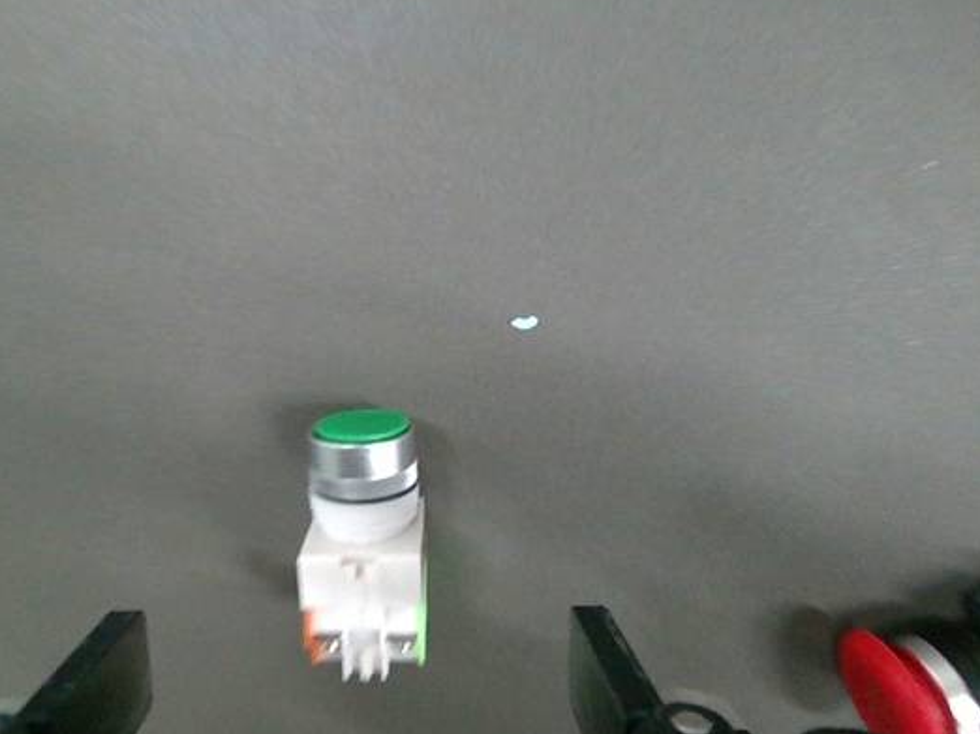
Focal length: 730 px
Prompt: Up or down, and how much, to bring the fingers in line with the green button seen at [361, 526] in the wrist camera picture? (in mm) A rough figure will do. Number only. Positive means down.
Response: -25

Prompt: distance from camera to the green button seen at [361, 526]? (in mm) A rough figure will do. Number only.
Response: 179

